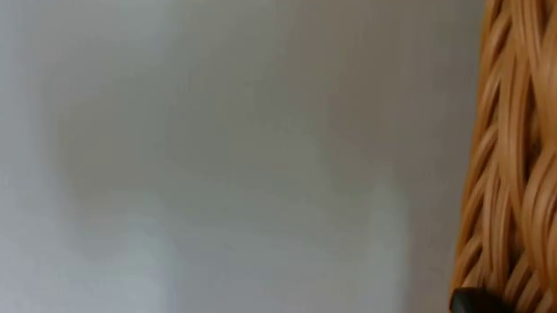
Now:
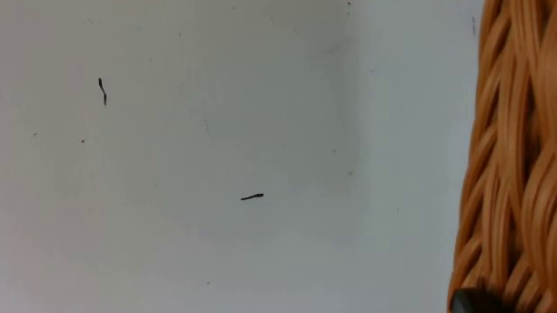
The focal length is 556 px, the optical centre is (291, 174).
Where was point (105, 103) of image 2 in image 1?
out of view
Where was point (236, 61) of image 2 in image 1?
hidden
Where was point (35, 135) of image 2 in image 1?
out of view
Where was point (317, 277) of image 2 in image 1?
out of view
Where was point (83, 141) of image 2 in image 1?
out of view
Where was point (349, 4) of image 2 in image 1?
out of view
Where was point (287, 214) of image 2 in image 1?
out of view
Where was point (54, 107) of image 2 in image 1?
out of view
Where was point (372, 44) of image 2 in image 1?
out of view
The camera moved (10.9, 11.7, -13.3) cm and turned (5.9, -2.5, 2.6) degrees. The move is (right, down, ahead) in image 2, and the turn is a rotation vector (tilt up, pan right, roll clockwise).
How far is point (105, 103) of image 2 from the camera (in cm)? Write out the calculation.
In image 1: out of view, so can't triangulate
Depth ≈ 28.7 cm
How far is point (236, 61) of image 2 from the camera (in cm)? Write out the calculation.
In image 1: hidden, so can't triangulate
Depth ≈ 30.9 cm
